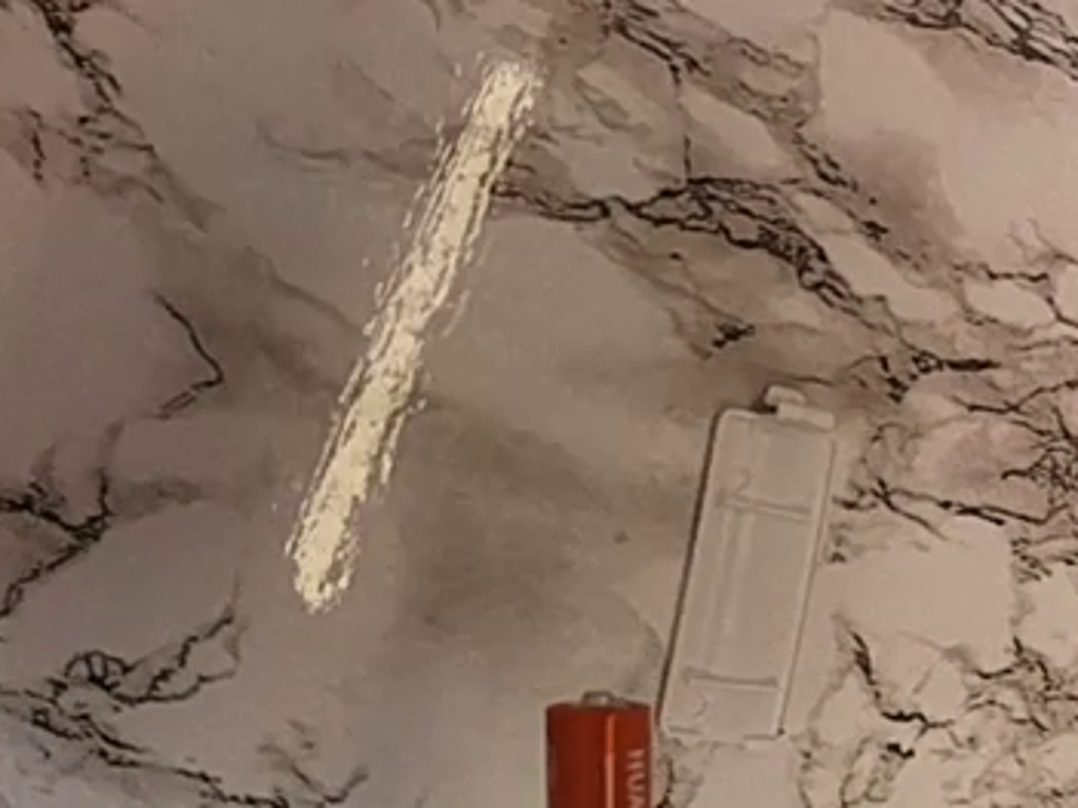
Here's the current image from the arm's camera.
how long is the thing, the small pale rectangle
Use cm. -> About 5.9 centimetres, I think.
What is the distance between the orange-red battery seen at 603,735 and the small pale rectangle seen at 760,536, measured point to point, in cm? -> 8.9 centimetres
Find the depth of the orange-red battery. Use cm. -> Its depth is about 8.6 centimetres.
